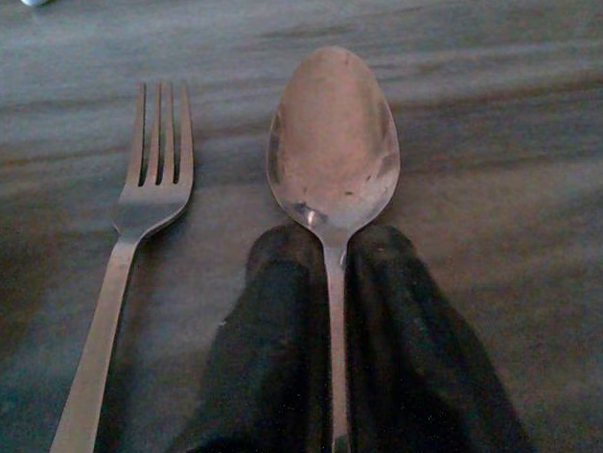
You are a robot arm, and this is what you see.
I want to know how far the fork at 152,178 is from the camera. The camera sees the fork at 152,178 at a depth of 12.8 centimeters.
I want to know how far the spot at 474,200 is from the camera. The camera sees the spot at 474,200 at a depth of 12.0 centimeters.
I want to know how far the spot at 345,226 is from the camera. The camera sees the spot at 345,226 at a depth of 11.1 centimeters.
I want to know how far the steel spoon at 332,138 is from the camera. The camera sees the steel spoon at 332,138 at a depth of 11.8 centimeters.
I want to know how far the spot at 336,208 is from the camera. The camera sees the spot at 336,208 at a depth of 11.4 centimeters.
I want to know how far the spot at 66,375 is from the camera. The camera sees the spot at 66,375 at a depth of 9.1 centimeters.
